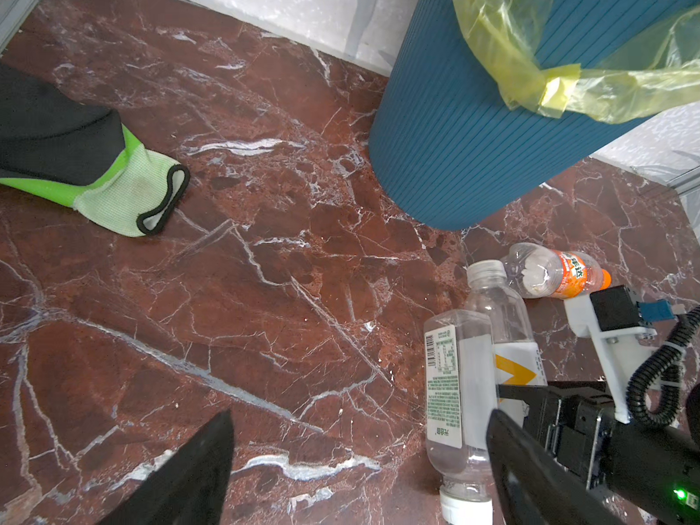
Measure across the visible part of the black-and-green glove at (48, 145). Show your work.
Real size ~ 8.9 cm
Edges: (28, 192), (70, 98)
Apparent size = sqrt((70 - 28)**2 + (192 - 98)**2) = 103 px
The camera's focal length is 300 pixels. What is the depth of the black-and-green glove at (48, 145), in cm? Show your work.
Distance = focal length * real size / apparent size = 300 * 8.9 / 103 = 25.9 cm
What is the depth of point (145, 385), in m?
0.226
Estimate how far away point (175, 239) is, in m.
0.268
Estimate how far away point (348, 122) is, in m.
0.391
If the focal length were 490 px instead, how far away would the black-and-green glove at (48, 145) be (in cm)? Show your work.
Distance = focal length * real size / apparent size = 490 * 8.9 / 103 = 42.3 cm
